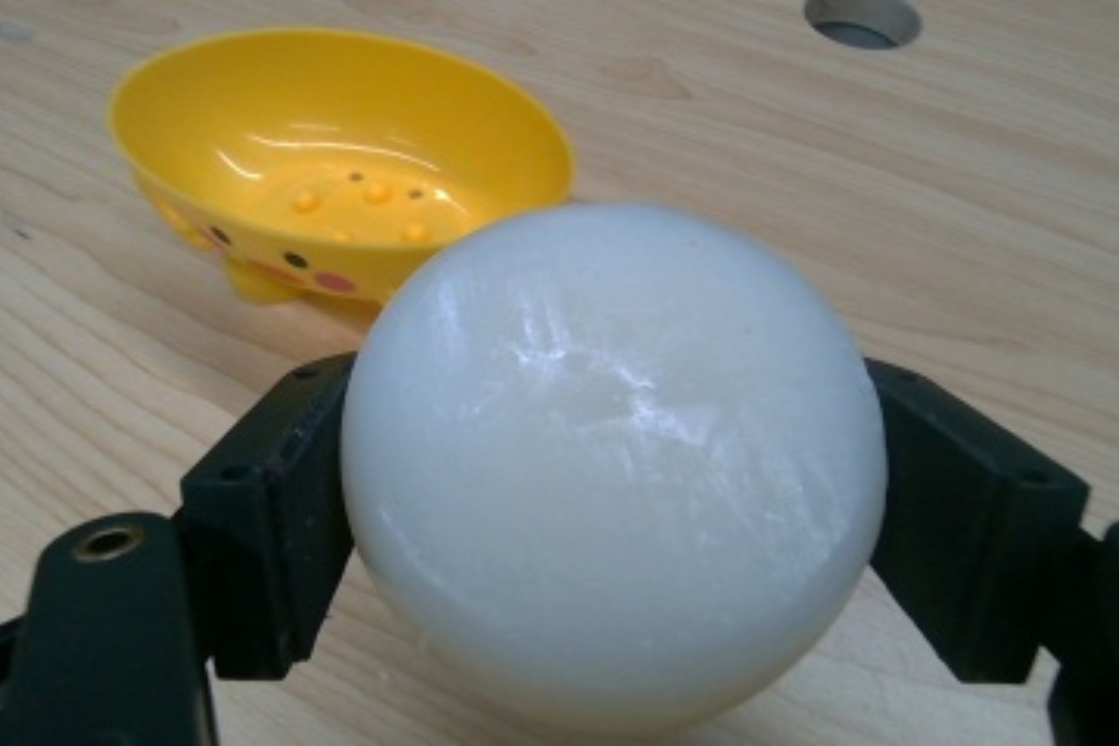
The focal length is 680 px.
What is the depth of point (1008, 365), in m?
0.196
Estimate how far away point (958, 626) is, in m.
0.072
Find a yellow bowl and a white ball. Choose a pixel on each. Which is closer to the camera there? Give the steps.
Yellow bowl: pixel (334, 163), depth ≈ 20.1 cm
White ball: pixel (613, 467), depth ≈ 6.9 cm
Compare the depths: 6.9 < 20.1
Closer: white ball
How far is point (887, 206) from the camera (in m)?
0.232
